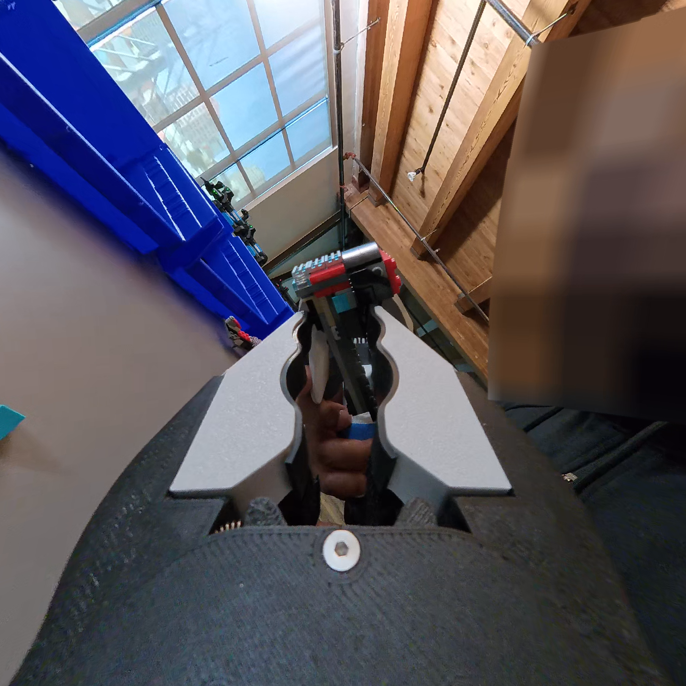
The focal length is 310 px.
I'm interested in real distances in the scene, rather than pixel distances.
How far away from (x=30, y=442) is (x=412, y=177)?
460.7 cm

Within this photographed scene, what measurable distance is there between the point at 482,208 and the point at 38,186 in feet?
13.854

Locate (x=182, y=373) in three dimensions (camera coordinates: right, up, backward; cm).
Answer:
(-14.0, -2.7, -26.6)

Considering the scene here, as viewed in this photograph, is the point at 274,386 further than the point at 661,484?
No

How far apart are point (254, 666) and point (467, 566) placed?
0.033 metres

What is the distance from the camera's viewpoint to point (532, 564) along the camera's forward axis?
0.052 metres

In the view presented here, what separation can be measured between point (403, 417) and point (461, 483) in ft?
0.068

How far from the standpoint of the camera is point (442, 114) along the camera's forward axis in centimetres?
320.2

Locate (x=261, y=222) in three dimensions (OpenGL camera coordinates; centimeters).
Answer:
(-127.5, 187.4, -476.8)

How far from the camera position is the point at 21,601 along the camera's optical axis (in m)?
0.086

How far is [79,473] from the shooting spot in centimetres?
12.6

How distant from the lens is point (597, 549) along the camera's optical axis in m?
0.054

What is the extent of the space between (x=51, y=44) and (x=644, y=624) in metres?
0.788

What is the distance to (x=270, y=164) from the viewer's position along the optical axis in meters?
4.062

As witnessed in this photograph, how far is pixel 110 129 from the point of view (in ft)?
1.552

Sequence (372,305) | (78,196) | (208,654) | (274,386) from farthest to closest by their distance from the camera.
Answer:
(78,196), (372,305), (274,386), (208,654)

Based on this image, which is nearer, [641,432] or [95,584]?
[95,584]

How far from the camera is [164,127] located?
284.2 centimetres

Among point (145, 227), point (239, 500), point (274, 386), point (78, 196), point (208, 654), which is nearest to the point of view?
point (208, 654)

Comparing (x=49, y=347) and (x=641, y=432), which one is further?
(x=641, y=432)

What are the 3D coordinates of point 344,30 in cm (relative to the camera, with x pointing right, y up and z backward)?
(1.0, 305.6, -300.5)

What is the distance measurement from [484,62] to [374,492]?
3.641m

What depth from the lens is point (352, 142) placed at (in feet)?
14.714
